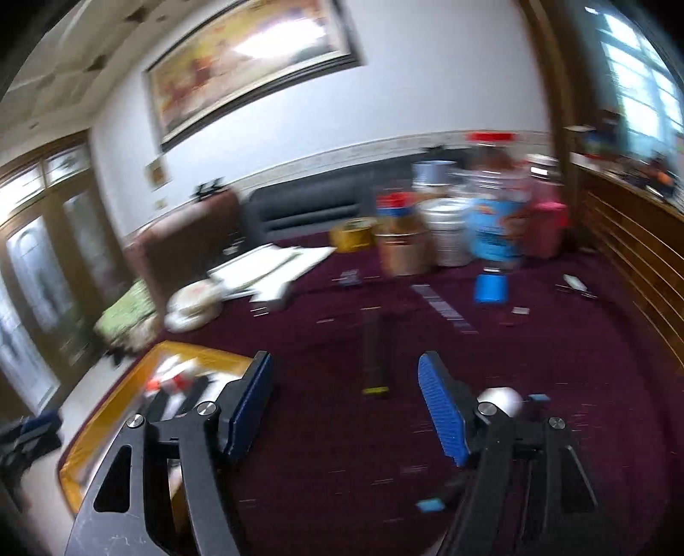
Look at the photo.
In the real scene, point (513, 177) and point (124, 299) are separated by 252.7 centimeters, point to point.
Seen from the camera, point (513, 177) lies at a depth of 31.7 centimeters.
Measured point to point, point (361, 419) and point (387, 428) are 2.8 centimeters apart.
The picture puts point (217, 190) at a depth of 174.2 centimeters.
